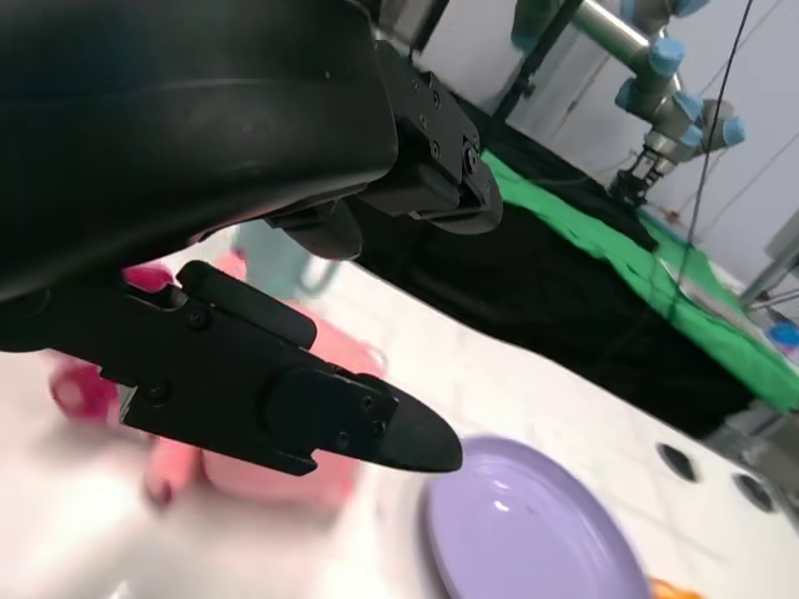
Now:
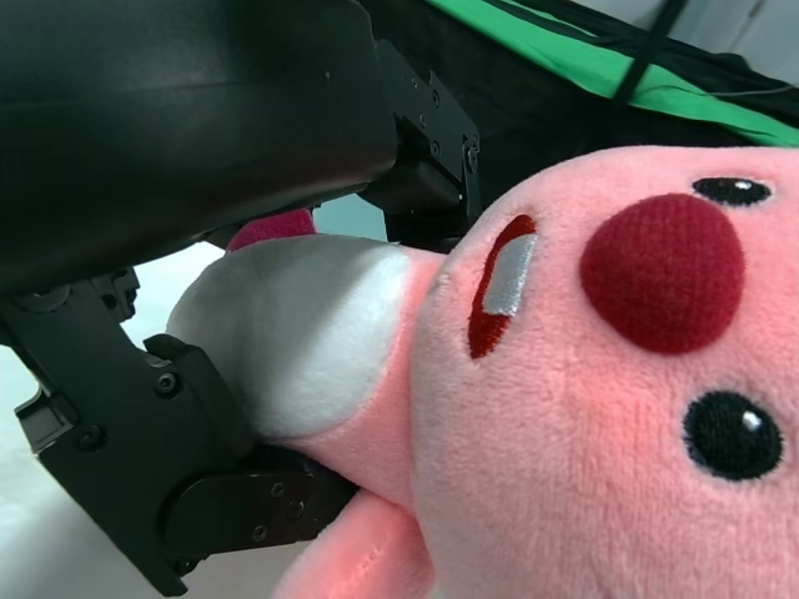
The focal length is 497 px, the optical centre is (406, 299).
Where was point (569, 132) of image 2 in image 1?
hidden
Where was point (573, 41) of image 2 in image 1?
hidden
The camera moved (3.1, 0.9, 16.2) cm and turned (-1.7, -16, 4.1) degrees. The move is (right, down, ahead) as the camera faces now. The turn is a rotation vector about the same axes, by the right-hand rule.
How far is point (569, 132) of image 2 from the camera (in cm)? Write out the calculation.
In image 1: hidden, so can't triangulate
Estimated depth ≈ 54.6 cm
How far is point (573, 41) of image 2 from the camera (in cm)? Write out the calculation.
In image 1: hidden, so can't triangulate
Estimated depth ≈ 59.3 cm
